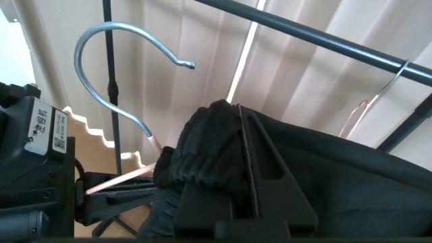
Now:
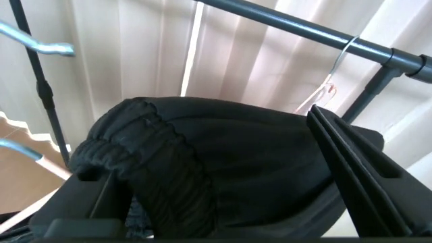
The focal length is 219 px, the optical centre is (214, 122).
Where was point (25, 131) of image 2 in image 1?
[84, 126]
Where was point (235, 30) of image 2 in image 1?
[284, 50]
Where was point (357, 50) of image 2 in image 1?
[410, 74]
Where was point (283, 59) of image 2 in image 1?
[329, 79]
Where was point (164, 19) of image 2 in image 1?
[219, 36]
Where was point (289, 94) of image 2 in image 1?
[333, 114]
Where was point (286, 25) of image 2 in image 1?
[337, 47]
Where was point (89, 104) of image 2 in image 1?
[141, 107]
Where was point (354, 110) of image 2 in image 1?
[402, 132]
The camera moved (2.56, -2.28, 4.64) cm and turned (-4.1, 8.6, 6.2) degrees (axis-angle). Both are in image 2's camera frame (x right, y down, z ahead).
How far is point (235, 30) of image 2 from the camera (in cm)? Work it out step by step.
Match in image 1: (284, 50)
Lens distortion: small
With the camera's turn undone = (284, 50) rotated by (4.1, -8.6, -6.2) degrees = (242, 30)
Disparity in x = 242 - 235 = 7 px, too small to triangulate
Estimated depth ≈ 61.4 cm
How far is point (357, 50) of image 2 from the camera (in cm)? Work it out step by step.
Match in image 1: (410, 74)
Lens distortion: small
With the camera's turn undone = (410, 74) rotated by (4.1, -8.6, -6.2) degrees = (354, 46)
Disparity in y = 46 - 50 = -4 px, too small to triangulate
Estimated depth ≈ 31.3 cm
